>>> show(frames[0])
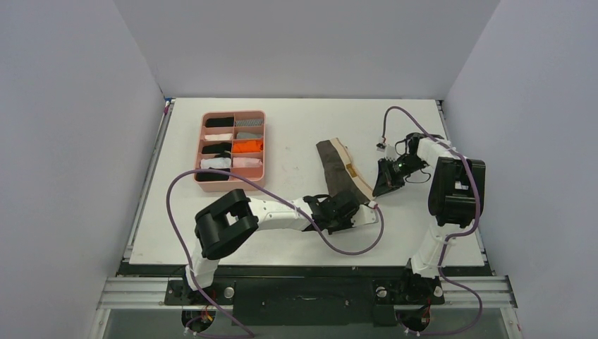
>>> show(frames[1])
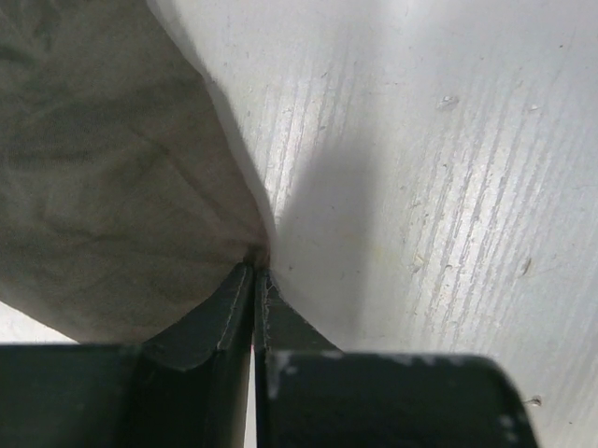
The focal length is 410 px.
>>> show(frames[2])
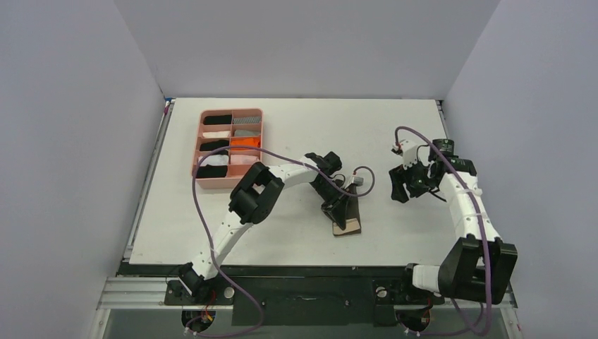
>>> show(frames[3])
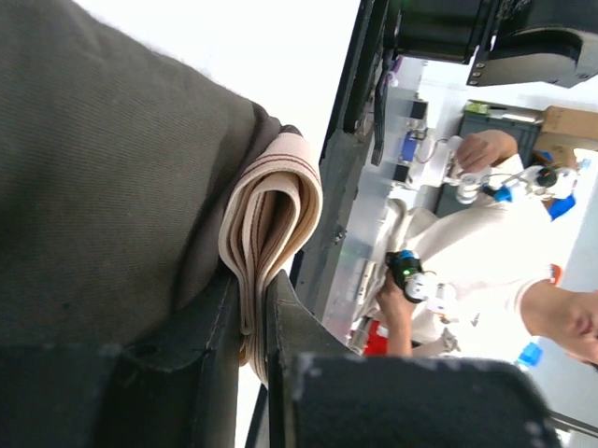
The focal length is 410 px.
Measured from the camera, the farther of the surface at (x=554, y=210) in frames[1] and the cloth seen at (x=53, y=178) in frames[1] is the cloth seen at (x=53, y=178) in frames[1].
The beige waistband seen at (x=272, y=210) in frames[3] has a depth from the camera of 12 cm.
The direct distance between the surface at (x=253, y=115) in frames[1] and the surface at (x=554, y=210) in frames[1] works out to 10 cm.
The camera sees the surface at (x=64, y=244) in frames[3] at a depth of 8 cm.
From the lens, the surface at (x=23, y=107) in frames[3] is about 6 cm away.
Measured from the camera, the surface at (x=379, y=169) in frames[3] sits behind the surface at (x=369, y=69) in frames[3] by 25 cm.
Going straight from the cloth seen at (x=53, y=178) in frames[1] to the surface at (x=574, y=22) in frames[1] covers 17 cm.
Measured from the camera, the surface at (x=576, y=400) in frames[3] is 209 cm away.
